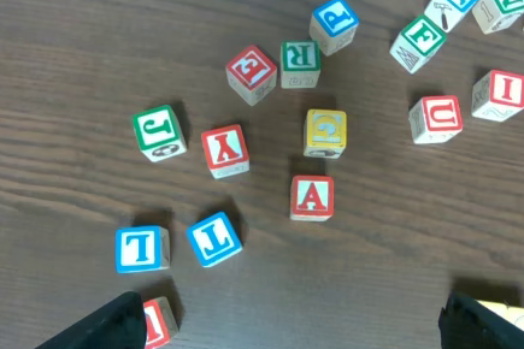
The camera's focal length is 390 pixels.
How far does the hand need to go straight ahead to be even with the yellow block near (x=327, y=122)? Report lengths in m. A rough figure will do.
=> About 0.22 metres.
Which way should I jog the tool to line it up with the yellow block near (x=327, y=122), left or right?
=> Right.
